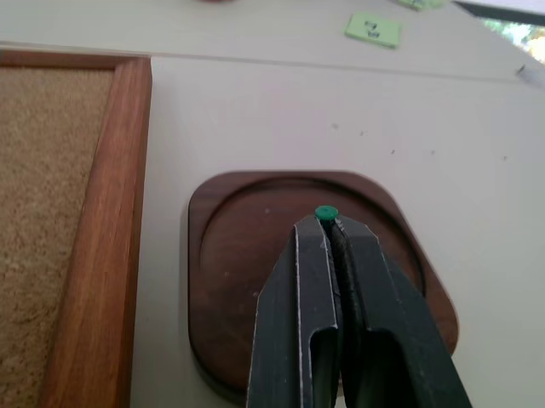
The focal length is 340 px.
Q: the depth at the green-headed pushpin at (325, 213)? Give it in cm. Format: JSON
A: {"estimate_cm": 9.7}
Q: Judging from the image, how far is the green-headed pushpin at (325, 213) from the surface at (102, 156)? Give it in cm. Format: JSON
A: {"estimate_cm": 10.2}
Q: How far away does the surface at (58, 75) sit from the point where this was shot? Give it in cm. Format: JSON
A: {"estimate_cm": 18.3}
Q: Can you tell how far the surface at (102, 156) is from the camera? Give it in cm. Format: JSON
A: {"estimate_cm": 14.3}
